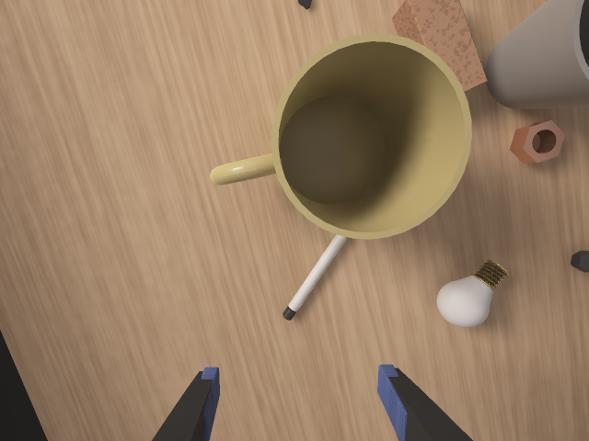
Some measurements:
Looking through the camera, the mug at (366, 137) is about 232 mm away.
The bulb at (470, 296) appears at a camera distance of 230 mm.
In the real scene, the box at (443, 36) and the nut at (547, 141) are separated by 112 mm, point to point.
